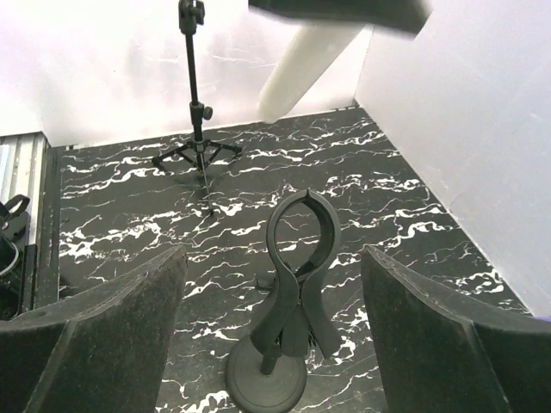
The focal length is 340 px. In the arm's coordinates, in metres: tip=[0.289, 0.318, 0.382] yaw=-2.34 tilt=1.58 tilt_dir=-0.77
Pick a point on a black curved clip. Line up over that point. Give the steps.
Black curved clip: at (291, 318)
Where the gripper would land: (262, 312)
Error right in the image ~ 0.017 m
Error up in the image ~ -0.002 m
Image right, in the arm's axes = (cos(yaw), sin(yaw)) = (cos(-2.34), sin(-2.34)) = (-0.696, -0.718)
Image up, in the arm's axes = (-sin(yaw), cos(yaw)) = (0.718, -0.696)
Move = error right * image right + error up * image up = 0.017 * (-0.696, -0.718) + (-0.002) * (0.718, -0.696) = (-0.013, -0.011) m
New position = tip + move = (0.289, 0.318) + (-0.013, -0.011) = (0.276, 0.307) m
Distance to move = sqrt((-0.013)**2 + (-0.011)**2) = 0.017 m
Lined up to begin with (within 0.02 m)? 0.017 < 0.02, so yes
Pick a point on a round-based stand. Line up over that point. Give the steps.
Round-based stand: at (256, 393)
Where the gripper would land: (262, 312)
Error right in the image ~ 0.014 m
Error up in the image ~ 0.025 m (as if seen from straight overhead; perspective puts the point's pixel below the landing spot)
Image right, in the arm's axes = (cos(yaw), sin(yaw)) = (cos(-2.34), sin(-2.34)) = (-0.696, -0.718)
Image up, in the arm's axes = (-sin(yaw), cos(yaw)) = (0.718, -0.696)
Move = error right * image right + error up * image up = 0.014 * (-0.696, -0.718) + 0.025 * (0.718, -0.696) = (0.008, -0.027) m
New position = tip + move = (0.289, 0.318) + (0.008, -0.027) = (0.297, 0.291) m
Distance to move = sqrt(0.008**2 + (-0.027)**2) = 0.028 m
Lined up to begin with (within 0.02 m)? 0.028 >= 0.02, so no
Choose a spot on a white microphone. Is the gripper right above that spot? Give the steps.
White microphone: at (318, 43)
Where the gripper would land: (262, 312)
Error right in the image ~ 0.026 m
Error up in the image ~ 0.142 m
Image right, in the arm's axes = (cos(yaw), sin(yaw)) = (cos(-2.34), sin(-2.34)) = (-0.696, -0.718)
Image up, in the arm's axes = (-sin(yaw), cos(yaw)) = (0.718, -0.696)
Move = error right * image right + error up * image up = 0.026 * (-0.696, -0.718) + 0.142 * (0.718, -0.696) = (0.084, -0.117) m
New position = tip + move = (0.289, 0.318) + (0.084, -0.117) = (0.373, 0.201) m
Distance to move = sqrt(0.084**2 + (-0.117)**2) = 0.144 m
Lined up (within 0.02 m)? 0.144 >= 0.02, so no
